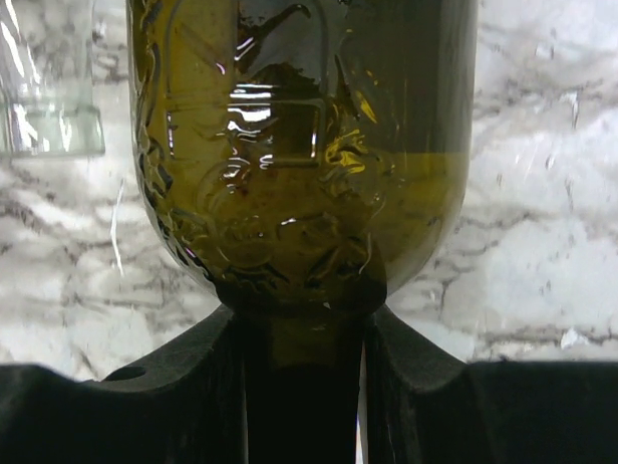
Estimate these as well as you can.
Q1. Does the gap between the lens and the spot at <397, 76> exceed 5 in? Format: JSON
A1. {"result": false}

Q2. Please estimate how far the spot at <420, 443> lies from the spot at <397, 76>. I need it in inches. Format: JSON
A2. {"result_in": 2.6}

Q3. depth of the spot at <332, 329>
I need it in inches. Format: JSON
A3. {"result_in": 4.2}

Q4. Estimate how far from the lens the spot at <420, 443> is. I need it in inches. Format: JSON
A4. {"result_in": 2.1}

